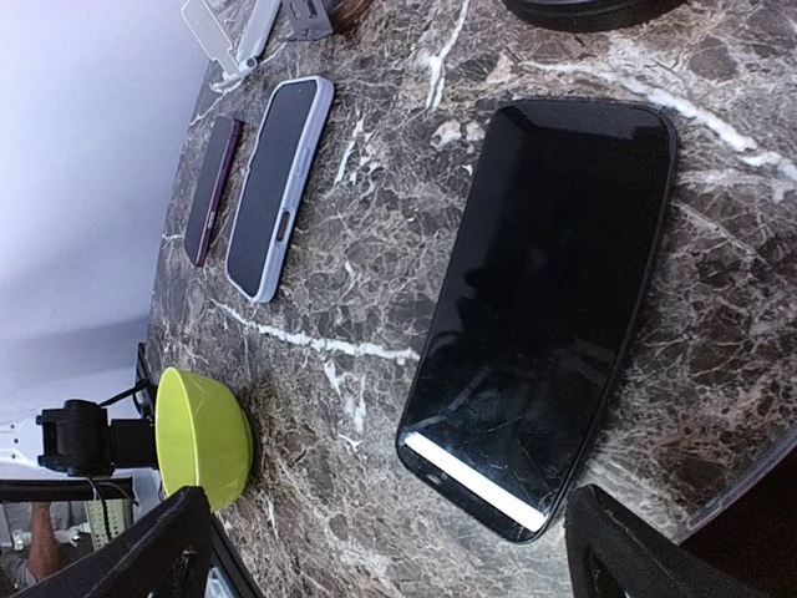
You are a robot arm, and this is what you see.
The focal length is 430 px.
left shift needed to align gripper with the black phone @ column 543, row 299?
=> no
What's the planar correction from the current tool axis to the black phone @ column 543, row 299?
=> 49 mm to the right / 32 mm up
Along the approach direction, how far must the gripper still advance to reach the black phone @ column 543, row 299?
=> 55 mm
